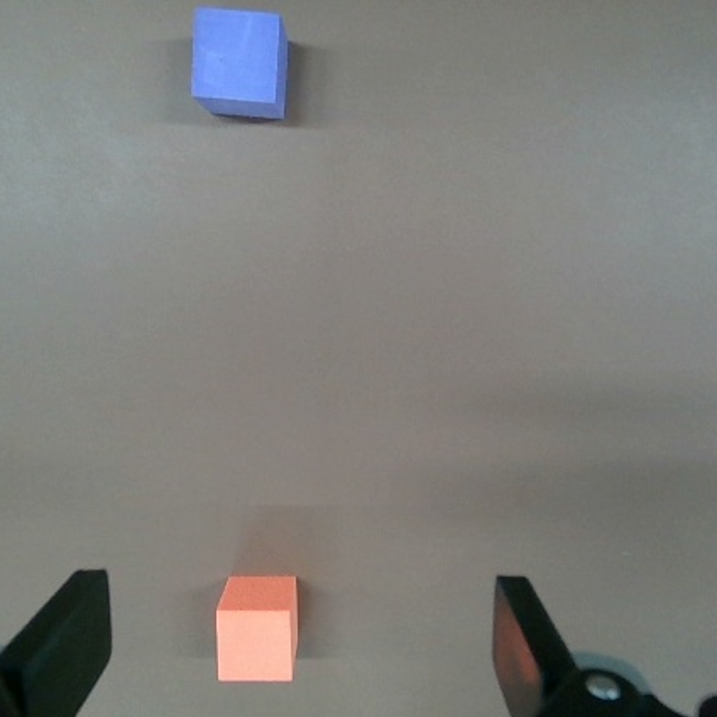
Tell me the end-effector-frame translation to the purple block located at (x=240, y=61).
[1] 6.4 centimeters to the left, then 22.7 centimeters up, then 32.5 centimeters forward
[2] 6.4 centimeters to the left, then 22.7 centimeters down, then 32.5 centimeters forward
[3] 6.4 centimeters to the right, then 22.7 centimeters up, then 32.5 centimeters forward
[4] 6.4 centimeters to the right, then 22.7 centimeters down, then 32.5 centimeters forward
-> [1] 6.4 centimeters to the left, then 22.7 centimeters up, then 32.5 centimeters forward
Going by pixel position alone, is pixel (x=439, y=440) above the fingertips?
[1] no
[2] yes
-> [2] yes
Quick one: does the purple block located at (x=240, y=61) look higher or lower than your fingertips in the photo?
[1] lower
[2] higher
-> [2] higher
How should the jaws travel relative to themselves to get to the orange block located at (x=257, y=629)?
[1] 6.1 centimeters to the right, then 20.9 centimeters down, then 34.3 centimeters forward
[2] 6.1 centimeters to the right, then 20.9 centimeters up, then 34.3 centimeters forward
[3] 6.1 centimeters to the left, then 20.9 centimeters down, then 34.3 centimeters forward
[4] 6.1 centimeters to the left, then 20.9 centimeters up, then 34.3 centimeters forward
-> [3] 6.1 centimeters to the left, then 20.9 centimeters down, then 34.3 centimeters forward
